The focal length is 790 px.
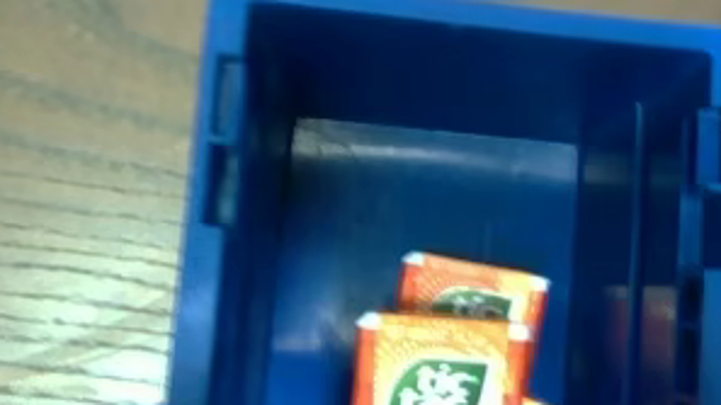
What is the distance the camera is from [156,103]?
224mm

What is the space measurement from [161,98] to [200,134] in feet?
0.302

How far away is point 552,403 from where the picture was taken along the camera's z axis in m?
0.212

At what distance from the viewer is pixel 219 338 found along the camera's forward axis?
13.9cm

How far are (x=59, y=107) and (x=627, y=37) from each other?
156 millimetres

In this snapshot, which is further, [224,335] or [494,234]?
[494,234]

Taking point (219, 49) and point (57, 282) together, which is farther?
point (57, 282)

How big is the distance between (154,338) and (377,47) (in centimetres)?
10.8

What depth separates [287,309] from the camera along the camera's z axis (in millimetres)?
215

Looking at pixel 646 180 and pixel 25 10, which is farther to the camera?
pixel 25 10

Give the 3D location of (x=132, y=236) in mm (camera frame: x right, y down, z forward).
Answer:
(-62, 9, 220)

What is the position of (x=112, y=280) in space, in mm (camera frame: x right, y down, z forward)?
(-67, 21, 218)

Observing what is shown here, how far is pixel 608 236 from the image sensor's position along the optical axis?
18.9 cm

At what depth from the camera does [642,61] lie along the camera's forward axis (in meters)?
0.149

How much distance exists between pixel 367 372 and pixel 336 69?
0.066 meters

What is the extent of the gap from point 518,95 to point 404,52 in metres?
0.035

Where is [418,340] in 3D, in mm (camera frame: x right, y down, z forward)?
(13, 29, 168)

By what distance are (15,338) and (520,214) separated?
141 millimetres

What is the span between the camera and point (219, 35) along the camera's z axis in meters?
0.140

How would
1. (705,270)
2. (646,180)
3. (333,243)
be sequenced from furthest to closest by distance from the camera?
(333,243), (646,180), (705,270)

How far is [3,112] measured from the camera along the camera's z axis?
0.224m

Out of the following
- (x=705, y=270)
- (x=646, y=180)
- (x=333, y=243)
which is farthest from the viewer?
(x=333, y=243)

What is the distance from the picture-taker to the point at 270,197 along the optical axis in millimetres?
187
